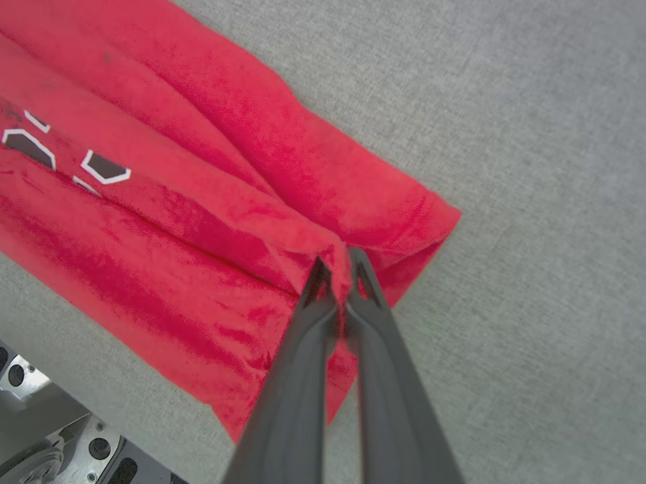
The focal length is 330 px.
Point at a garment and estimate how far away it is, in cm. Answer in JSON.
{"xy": [142, 167], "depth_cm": 14.9}
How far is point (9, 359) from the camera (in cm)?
39.6
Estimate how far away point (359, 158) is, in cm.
15.1
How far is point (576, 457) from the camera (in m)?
0.144
